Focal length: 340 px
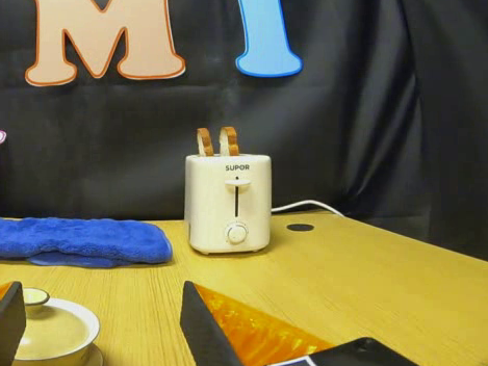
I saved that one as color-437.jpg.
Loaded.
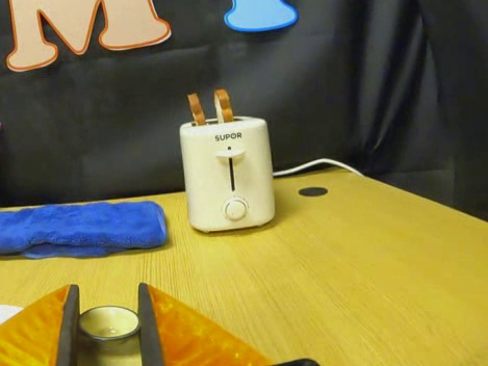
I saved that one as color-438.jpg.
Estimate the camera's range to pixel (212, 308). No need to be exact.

Approx. 30 centimeters

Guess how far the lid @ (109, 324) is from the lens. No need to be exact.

Approx. 12 centimeters

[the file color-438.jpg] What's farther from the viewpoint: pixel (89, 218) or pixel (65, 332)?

Pixel (89, 218)

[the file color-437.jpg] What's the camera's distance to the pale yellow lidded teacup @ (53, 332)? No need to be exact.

Approx. 16 centimeters

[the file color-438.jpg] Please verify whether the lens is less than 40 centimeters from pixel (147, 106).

Nope

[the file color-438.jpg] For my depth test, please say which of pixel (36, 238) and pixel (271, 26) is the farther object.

Pixel (271, 26)

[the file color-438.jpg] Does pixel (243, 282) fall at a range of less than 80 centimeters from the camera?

Yep

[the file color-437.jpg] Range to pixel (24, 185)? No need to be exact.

Approx. 69 centimeters

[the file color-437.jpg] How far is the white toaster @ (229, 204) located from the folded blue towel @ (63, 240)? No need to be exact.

Approx. 26 centimeters

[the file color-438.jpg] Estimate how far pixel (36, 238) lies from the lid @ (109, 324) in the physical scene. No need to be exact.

Approx. 36 centimeters

